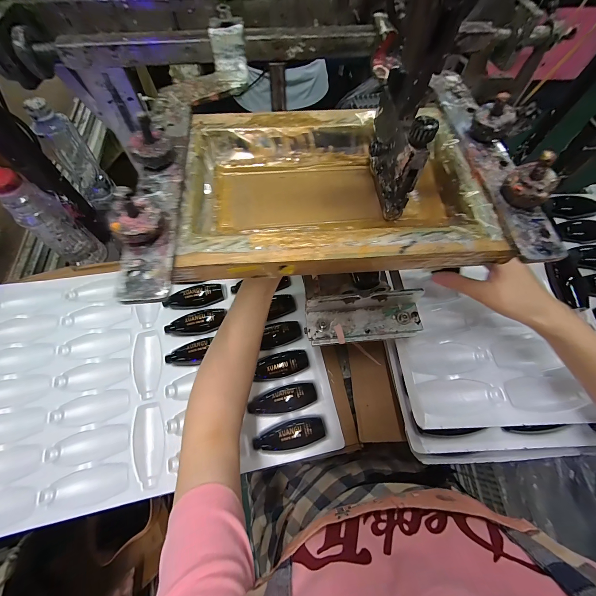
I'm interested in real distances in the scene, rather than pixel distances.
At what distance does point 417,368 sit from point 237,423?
24.3 centimetres

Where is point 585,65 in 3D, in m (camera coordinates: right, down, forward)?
(0.457, -0.370, 0.443)

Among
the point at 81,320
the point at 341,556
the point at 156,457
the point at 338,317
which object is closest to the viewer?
the point at 341,556

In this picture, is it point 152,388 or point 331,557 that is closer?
point 331,557

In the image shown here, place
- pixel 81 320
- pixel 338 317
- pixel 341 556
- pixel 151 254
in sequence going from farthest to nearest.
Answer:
pixel 81 320 → pixel 338 317 → pixel 341 556 → pixel 151 254

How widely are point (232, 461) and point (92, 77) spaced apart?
0.45 m

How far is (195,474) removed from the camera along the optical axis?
10.51 inches

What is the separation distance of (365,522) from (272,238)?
25.0cm

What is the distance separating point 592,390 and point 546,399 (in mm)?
75

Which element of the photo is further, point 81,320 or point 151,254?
point 81,320

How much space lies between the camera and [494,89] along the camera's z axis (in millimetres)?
378

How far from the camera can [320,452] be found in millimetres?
403

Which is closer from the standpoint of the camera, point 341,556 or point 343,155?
point 341,556

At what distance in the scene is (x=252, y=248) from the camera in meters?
0.19

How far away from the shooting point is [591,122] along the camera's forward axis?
0.48m

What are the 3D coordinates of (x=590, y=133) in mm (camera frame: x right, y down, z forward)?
(504, -284, 481)

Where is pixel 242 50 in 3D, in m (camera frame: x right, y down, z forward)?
(-0.053, -0.240, 0.270)

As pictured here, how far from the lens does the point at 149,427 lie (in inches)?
16.39

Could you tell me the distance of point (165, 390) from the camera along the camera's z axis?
43.2 centimetres

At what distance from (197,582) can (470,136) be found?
39.0 cm

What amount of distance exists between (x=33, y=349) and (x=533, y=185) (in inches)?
26.13

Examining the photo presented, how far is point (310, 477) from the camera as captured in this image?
0.48 metres

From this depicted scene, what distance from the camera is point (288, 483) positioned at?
20.11 inches
